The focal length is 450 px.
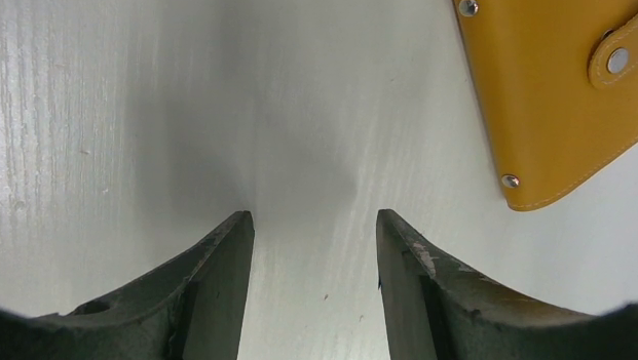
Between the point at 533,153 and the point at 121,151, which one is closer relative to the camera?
the point at 121,151

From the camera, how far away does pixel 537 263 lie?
21.3cm

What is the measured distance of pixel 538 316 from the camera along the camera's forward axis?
2.43 inches

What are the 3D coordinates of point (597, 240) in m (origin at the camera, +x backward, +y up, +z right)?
(-0.225, -0.031, 0.141)

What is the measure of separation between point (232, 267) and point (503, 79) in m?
0.115

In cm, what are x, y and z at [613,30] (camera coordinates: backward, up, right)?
(-16.6, 5.7, 11.3)

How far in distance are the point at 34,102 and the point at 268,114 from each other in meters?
0.066

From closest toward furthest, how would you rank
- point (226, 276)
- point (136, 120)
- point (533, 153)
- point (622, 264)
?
point (226, 276) < point (136, 120) < point (533, 153) < point (622, 264)

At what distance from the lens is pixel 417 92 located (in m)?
0.161

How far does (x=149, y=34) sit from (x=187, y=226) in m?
0.060

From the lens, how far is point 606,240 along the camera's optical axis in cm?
22.8

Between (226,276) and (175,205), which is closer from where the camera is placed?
(226,276)

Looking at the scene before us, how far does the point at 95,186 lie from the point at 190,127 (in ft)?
0.107

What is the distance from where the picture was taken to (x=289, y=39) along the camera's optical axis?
0.139 metres

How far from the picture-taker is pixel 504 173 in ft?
0.594

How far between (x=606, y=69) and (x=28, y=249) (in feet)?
0.686

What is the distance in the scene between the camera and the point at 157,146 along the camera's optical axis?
5.28 inches

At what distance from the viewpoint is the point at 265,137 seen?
0.478 feet

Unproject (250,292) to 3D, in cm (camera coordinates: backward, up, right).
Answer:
(-16.1, -4.1, -2.5)

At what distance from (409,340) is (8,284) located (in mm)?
116

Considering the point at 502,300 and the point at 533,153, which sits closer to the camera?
the point at 502,300

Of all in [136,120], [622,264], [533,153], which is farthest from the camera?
[622,264]

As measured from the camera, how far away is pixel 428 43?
15.7 centimetres
